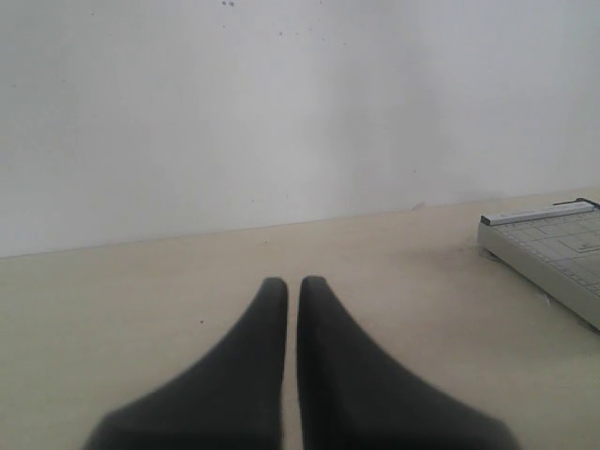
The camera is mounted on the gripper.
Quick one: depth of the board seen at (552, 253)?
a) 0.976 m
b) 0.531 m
b) 0.531 m
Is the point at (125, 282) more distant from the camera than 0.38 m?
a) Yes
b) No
a) Yes
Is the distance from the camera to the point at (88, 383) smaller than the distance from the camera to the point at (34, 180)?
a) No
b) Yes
b) Yes
